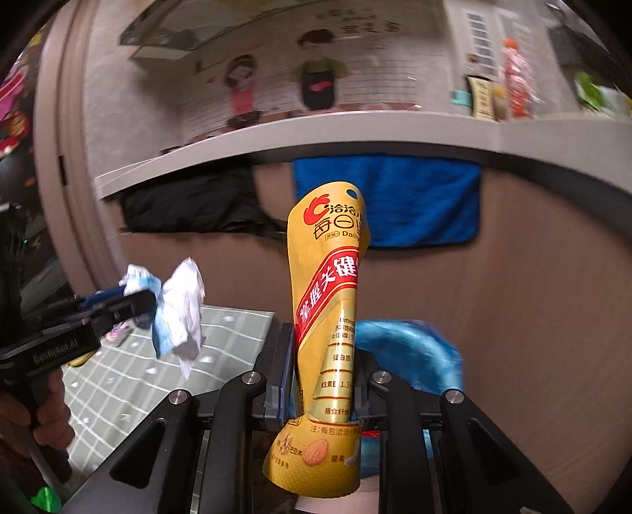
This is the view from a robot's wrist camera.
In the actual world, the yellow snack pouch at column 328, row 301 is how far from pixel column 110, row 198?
A string stretched from the yellow snack pouch at column 328, row 301 to pixel column 110, row 198 would measure 113.8 cm.
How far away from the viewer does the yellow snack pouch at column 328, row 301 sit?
The distance between the lens and the yellow snack pouch at column 328, row 301 is 9.1 cm.
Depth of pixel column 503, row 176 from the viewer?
The range from the camera to pixel column 503, row 176 is 29.9 cm.
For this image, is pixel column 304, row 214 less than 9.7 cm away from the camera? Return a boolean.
False
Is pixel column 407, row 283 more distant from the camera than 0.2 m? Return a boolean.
True
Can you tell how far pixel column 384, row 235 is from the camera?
The estimated depth of pixel column 384, row 235 from the camera is 44.0 cm.
